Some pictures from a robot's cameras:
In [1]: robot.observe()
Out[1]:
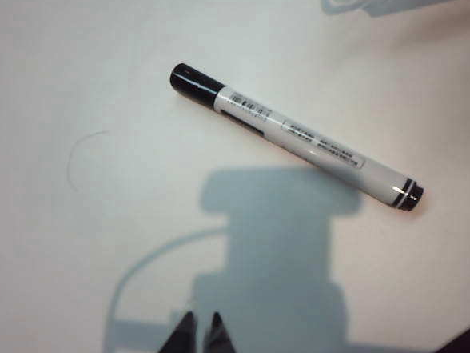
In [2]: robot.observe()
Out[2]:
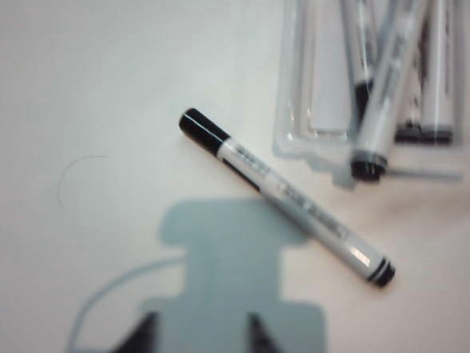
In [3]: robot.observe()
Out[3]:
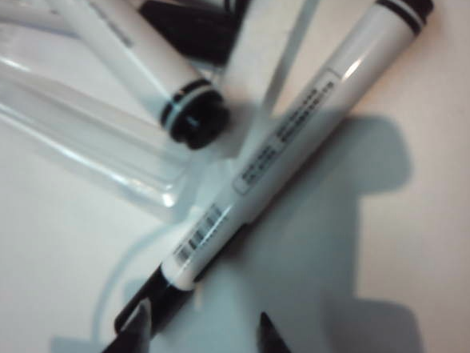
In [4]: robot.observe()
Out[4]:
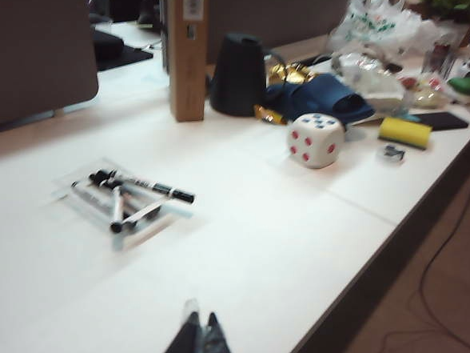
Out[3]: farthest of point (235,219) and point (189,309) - Point (189,309)
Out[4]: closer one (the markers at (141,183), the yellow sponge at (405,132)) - The markers
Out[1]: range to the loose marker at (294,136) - 18.1 centimeters
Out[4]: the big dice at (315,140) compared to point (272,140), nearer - The big dice at (315,140)
